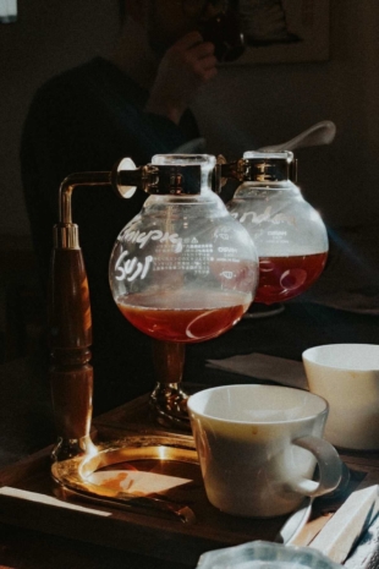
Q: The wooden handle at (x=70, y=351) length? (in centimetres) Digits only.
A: 13.7
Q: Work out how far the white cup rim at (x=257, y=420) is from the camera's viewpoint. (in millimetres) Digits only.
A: 873
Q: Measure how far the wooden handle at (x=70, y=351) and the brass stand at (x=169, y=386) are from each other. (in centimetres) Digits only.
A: 18.2
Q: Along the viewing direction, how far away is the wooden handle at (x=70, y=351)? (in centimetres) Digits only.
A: 88.8
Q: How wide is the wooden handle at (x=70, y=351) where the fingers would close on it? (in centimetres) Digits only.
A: 2.6
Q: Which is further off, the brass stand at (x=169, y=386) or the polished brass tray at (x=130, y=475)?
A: brass stand
